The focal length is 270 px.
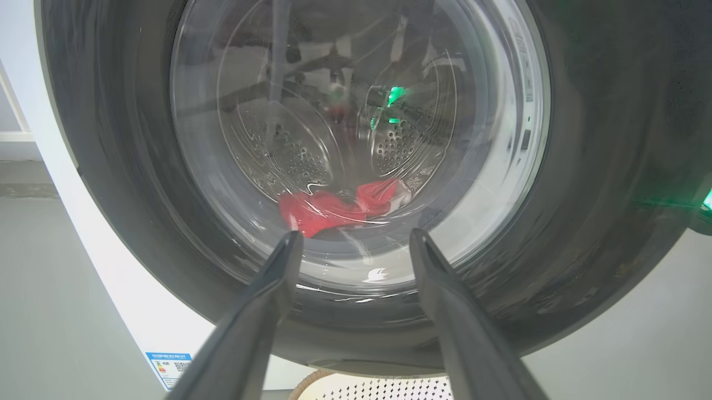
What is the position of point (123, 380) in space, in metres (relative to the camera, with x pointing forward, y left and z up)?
(0.456, 0.412, -0.336)

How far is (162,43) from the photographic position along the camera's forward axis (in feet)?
0.69

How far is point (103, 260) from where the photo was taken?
30.1cm

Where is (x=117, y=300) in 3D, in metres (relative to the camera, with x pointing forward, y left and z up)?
(0.330, 0.300, -0.137)

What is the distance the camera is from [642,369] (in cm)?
49.0

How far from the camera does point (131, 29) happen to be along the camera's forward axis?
0.19 metres

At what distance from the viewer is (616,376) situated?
48.1 cm

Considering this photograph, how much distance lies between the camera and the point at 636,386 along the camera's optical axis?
46.1cm

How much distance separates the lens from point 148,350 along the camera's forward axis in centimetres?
37.5

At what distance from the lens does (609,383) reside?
47.0 centimetres

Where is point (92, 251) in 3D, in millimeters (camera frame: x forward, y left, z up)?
(295, 299, -68)

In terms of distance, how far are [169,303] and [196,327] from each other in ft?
0.17

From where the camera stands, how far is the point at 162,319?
34.7 centimetres

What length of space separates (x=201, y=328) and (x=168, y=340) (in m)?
0.06

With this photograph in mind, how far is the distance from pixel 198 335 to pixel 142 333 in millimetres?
79

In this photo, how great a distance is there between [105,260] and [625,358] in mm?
899

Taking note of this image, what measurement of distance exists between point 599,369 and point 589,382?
0.04 meters
